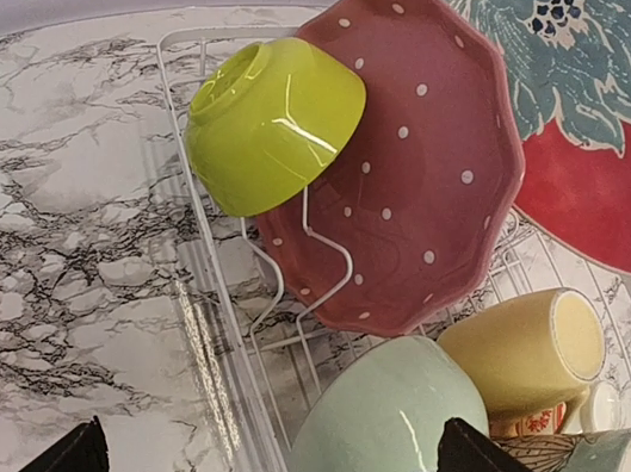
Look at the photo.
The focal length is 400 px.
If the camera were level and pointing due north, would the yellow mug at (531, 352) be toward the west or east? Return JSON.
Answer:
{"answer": "east"}
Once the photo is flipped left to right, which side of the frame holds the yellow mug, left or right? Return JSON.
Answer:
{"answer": "left"}
